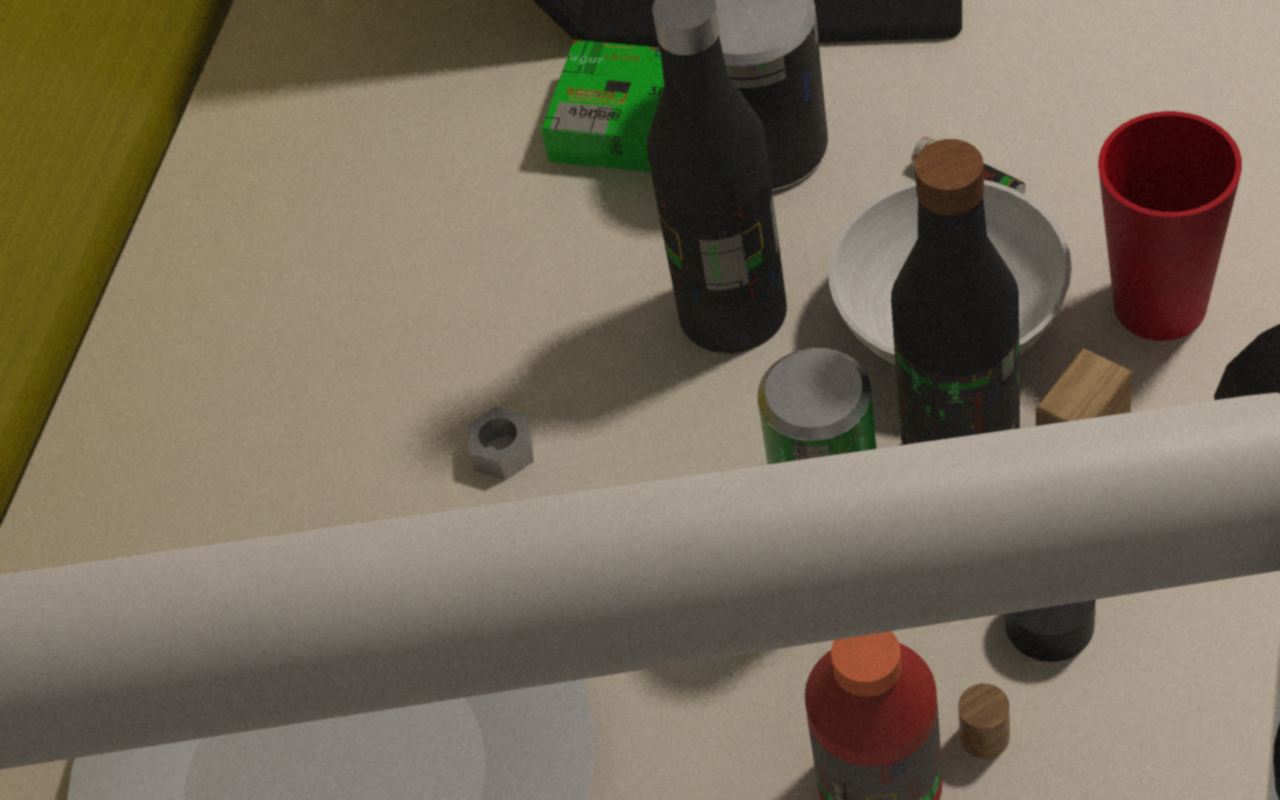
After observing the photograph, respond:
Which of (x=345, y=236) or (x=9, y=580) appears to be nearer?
(x=9, y=580)

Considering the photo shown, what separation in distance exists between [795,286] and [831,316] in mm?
30

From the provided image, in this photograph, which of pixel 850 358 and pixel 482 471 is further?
pixel 482 471

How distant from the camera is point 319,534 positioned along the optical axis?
2.329ft

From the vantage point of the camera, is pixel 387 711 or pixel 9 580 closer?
pixel 9 580

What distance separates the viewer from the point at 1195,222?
46.58 inches

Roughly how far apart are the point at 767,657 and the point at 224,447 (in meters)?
0.330

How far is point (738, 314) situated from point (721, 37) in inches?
5.91

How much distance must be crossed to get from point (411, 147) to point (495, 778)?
43.0 cm

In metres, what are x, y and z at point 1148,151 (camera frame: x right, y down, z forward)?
(0.260, -0.127, 1.234)

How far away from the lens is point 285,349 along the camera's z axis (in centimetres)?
134.9

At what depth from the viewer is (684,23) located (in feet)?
3.717

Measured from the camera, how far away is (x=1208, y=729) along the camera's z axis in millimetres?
1136

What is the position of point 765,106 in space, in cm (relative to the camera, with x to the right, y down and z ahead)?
(6.8, -16.0, 131.1)

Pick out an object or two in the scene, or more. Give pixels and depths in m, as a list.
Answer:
- box [604, 106]: 1.387 m

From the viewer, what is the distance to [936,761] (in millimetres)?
1100

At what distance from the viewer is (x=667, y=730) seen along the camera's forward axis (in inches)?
46.21

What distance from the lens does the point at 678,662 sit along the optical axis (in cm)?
72.6
